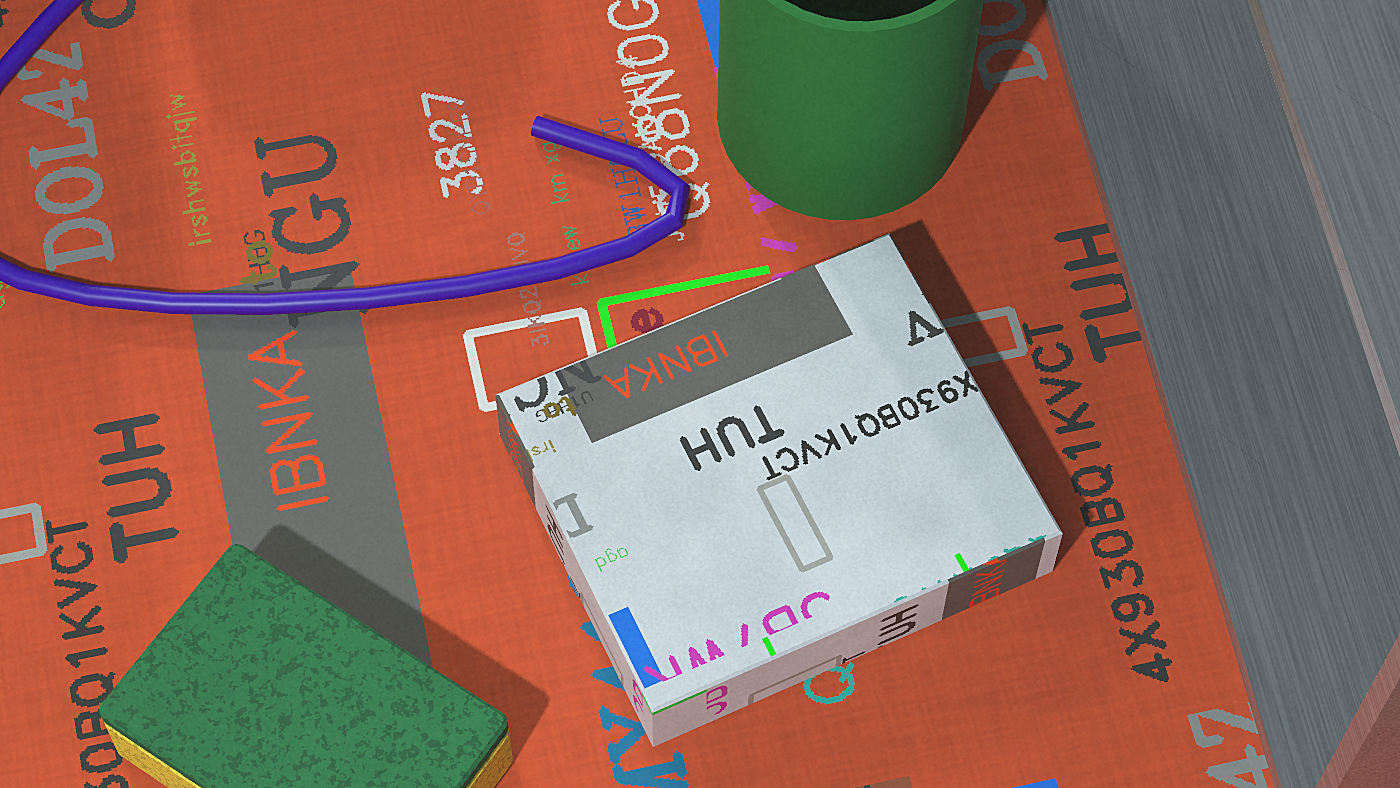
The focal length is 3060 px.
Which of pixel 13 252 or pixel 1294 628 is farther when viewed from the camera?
pixel 13 252

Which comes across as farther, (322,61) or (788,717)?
(322,61)

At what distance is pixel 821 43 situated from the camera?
77.2 cm

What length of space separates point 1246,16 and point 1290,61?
210 millimetres

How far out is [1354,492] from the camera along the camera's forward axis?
2.635ft

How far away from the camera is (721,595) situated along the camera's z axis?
0.768 meters

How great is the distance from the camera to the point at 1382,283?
25.23 inches

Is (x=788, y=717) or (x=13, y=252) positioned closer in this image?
(x=788, y=717)

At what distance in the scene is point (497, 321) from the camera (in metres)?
0.832

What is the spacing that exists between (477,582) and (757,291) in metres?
0.106

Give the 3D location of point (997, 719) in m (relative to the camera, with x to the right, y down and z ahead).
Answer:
(0.076, 0.083, 0.781)

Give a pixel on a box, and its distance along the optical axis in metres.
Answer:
(775, 487), 0.782 metres

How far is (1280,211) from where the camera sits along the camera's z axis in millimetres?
842

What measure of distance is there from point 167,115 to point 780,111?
0.588 ft

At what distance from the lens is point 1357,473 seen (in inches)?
31.72

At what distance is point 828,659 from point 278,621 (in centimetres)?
13.9

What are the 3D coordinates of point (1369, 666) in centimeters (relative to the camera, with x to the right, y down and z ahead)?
(17.1, 6.9, 78.1)

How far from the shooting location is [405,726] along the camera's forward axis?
747 mm
